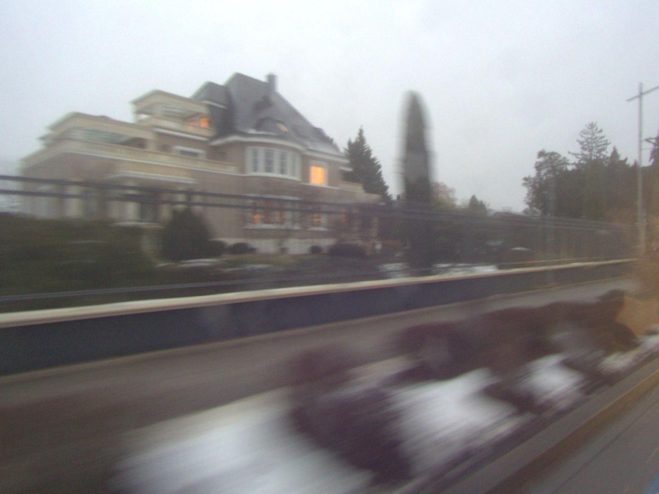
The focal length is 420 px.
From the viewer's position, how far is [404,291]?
8073 mm

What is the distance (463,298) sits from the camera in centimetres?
936

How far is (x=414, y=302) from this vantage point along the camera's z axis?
8288mm

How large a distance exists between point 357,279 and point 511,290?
4657mm

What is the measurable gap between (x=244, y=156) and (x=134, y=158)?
7.08m

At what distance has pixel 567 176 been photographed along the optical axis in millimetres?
33909

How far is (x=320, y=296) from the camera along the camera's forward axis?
6799 mm

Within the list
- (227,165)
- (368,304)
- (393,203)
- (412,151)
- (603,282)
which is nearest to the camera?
(368,304)

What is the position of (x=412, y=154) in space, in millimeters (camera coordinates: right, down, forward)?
(2077, -2215, 10389)

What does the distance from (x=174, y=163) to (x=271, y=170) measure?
20.7 ft

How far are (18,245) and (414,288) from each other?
6.69 m

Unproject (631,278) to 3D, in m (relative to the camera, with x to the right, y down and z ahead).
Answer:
(6.73, 0.67, 9.02)

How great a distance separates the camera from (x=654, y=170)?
3054 cm

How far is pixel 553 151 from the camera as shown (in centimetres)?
3651

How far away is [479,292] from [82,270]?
8079 mm

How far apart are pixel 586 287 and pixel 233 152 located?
22.7m

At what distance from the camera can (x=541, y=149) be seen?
121ft

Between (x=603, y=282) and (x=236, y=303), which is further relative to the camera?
(x=603, y=282)

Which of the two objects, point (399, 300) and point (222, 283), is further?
point (399, 300)

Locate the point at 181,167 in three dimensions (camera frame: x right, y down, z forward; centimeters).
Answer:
(-807, -422, 2347)

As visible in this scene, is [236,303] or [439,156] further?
[439,156]

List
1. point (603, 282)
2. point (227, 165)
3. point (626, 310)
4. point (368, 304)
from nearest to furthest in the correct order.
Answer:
point (626, 310), point (368, 304), point (603, 282), point (227, 165)

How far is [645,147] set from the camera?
59.1ft
